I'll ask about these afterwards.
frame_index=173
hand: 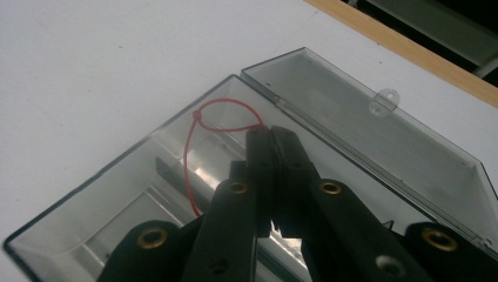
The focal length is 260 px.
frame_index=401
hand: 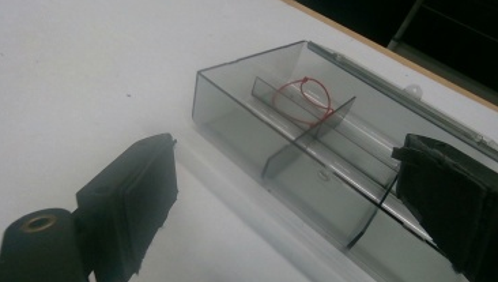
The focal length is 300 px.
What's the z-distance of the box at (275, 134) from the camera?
14.8 centimetres
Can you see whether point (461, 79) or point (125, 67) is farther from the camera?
Point (461, 79)
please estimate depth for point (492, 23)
126.8 centimetres
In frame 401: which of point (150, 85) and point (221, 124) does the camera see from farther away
Point (150, 85)
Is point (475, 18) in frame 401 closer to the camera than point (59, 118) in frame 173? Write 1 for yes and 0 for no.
0
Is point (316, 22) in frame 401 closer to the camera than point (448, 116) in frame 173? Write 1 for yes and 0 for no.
0
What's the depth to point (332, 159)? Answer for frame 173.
14.8 centimetres
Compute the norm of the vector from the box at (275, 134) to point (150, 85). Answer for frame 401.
12.2 centimetres
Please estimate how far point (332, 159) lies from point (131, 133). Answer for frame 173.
12.6 centimetres
